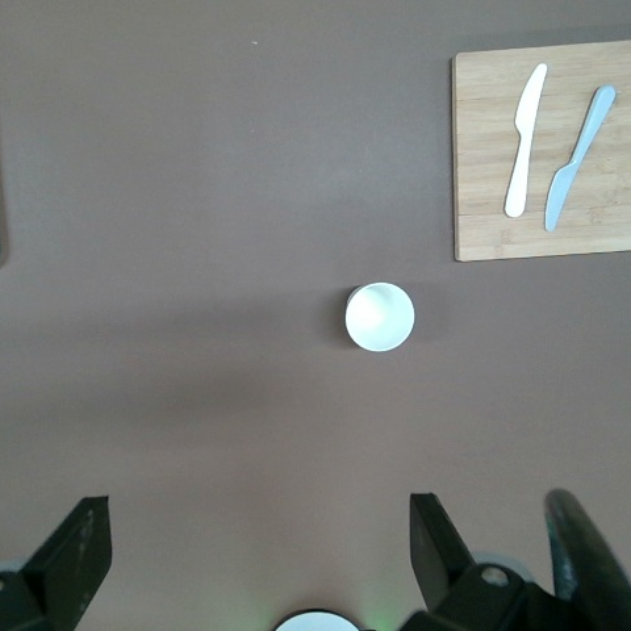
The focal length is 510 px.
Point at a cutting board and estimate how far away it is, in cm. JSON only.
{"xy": [619, 209], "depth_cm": 60.8}
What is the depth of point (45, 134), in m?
0.602
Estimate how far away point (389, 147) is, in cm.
60.6
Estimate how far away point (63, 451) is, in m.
0.670
